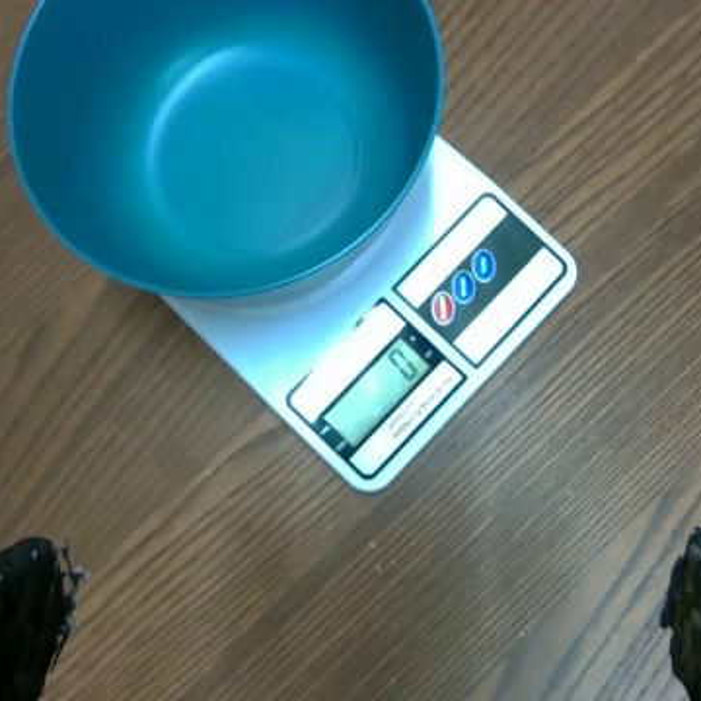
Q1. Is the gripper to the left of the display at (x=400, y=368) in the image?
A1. yes

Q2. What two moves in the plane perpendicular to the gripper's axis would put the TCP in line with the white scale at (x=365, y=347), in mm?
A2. 4 millimeters to the left, 57 millimeters down

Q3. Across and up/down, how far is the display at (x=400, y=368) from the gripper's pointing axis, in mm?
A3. 12 millimeters to the right, 66 millimeters down

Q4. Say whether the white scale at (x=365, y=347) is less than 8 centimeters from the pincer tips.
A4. no

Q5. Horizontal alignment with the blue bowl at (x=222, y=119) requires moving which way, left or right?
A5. left

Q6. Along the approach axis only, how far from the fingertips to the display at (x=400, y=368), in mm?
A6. 194 millimeters

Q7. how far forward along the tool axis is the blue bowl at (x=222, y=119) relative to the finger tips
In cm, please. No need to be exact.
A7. 25 centimeters

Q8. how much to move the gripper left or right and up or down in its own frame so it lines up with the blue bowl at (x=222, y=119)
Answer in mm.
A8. 72 millimeters to the left, 39 millimeters up

